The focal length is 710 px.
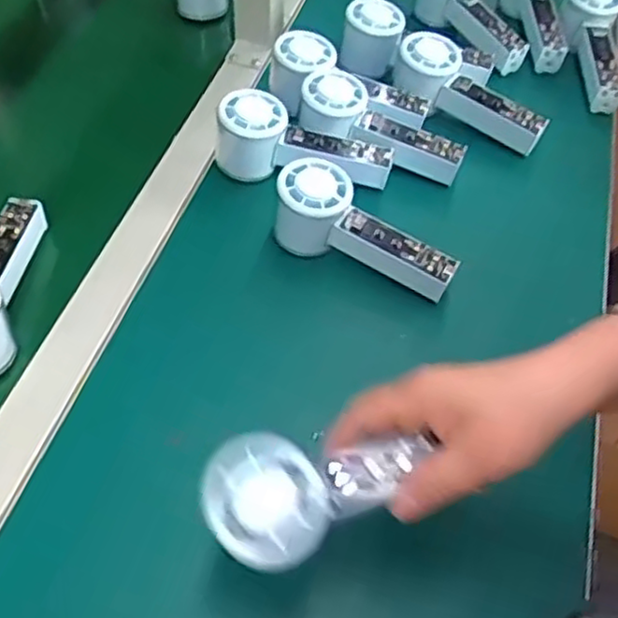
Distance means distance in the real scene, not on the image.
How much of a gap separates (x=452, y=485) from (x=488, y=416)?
40 millimetres

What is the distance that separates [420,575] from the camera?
0.445 metres

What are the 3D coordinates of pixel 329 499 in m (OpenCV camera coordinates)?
(0.011, 0.100, 0.373)

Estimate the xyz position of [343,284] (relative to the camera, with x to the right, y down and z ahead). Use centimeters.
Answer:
(2.8, -2.0, 56.7)

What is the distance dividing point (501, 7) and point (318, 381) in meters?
0.551

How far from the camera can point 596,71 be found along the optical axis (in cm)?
72.1

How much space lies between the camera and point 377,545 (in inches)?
17.76

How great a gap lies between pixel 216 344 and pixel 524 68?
0.472 metres

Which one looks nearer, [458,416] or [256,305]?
[458,416]

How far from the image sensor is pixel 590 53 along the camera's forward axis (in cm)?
73.3

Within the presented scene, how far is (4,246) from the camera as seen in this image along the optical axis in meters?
0.528

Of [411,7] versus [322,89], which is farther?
[411,7]

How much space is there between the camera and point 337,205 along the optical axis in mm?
547

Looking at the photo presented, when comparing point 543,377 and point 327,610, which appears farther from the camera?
point 327,610

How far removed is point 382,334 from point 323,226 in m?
0.097

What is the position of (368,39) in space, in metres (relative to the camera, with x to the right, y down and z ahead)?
(0.060, -0.270, 0.702)

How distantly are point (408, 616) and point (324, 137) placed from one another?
0.386 m

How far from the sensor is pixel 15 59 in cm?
126.2

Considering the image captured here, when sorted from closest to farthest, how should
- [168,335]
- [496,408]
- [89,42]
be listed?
[496,408], [168,335], [89,42]

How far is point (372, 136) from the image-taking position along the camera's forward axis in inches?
24.59

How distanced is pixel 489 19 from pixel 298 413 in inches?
19.58

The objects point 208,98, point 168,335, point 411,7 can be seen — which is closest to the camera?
point 168,335

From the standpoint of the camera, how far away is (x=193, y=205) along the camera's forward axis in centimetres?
55.0
